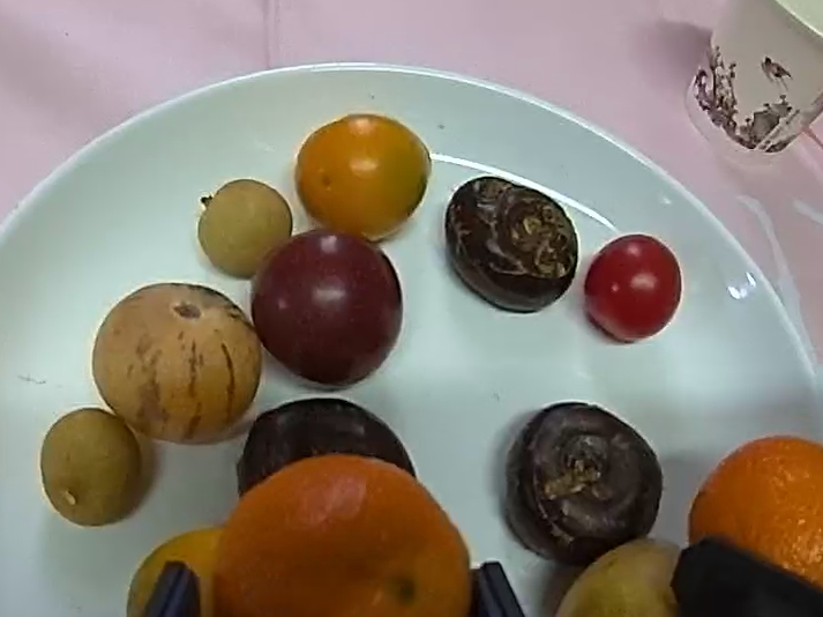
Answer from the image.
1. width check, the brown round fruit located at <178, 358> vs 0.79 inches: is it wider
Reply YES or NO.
YES
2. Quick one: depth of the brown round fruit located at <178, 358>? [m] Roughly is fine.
About 0.16 meters
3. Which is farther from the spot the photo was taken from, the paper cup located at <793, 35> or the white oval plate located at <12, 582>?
The paper cup
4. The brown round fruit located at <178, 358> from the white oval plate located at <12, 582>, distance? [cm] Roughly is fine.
About 7 centimeters
